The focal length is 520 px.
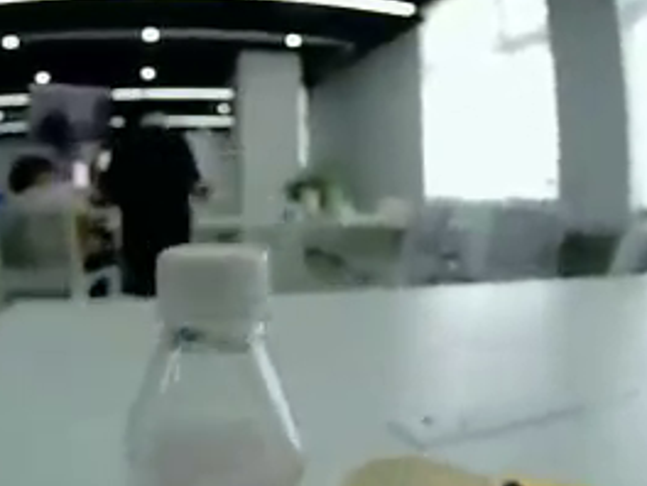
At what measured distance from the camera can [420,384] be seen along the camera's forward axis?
526 mm

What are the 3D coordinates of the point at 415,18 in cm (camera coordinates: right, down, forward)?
(96.4, -213.3, 466.5)

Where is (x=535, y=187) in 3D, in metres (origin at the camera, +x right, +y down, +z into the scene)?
(1.502, -0.388, 3.437)

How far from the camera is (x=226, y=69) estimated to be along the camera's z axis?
5.759 m

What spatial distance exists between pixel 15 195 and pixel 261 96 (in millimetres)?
3984

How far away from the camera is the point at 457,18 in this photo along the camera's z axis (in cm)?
407.7

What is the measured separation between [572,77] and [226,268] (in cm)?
340.5

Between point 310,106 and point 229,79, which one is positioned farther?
point 310,106

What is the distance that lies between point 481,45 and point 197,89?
326.6 centimetres

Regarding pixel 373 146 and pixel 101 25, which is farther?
pixel 373 146

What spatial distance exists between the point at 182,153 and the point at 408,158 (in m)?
2.998

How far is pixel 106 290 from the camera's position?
235.4 cm

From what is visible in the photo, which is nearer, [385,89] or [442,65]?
[442,65]

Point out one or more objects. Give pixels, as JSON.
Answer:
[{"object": "clear water bottle", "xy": [209, 455]}]

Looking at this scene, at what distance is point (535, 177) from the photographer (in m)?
3.440

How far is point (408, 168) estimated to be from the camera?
5.017 meters

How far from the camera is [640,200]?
2.561m

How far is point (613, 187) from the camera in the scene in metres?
2.697
